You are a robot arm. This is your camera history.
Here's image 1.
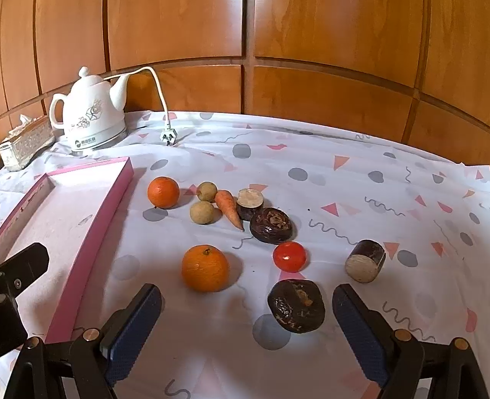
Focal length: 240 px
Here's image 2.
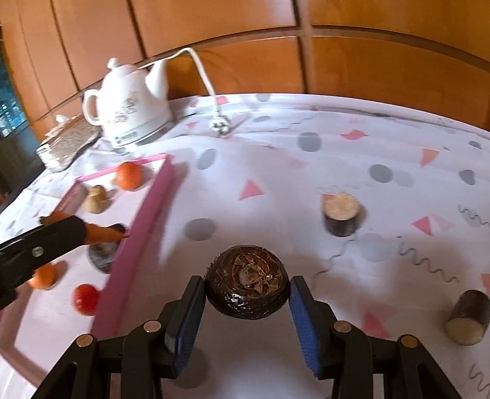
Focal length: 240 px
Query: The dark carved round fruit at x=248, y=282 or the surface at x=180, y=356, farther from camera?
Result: dark carved round fruit at x=248, y=282
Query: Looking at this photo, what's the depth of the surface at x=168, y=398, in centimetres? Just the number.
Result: 10
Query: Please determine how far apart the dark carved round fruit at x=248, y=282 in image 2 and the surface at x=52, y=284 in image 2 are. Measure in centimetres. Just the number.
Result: 24
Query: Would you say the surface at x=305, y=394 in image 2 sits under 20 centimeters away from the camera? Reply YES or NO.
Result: YES.
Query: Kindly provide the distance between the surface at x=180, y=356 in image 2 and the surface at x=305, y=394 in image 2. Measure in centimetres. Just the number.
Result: 9
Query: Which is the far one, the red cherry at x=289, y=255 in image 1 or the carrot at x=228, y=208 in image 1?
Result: carrot
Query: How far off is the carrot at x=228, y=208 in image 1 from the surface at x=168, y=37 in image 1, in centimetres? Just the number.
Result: 44
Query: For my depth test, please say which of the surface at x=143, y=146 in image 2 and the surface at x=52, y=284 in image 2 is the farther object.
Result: surface at x=143, y=146 in image 2
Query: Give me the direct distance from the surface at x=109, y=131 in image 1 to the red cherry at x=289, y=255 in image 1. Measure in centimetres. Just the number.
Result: 46
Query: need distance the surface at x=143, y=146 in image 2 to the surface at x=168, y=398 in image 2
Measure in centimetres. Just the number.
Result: 38
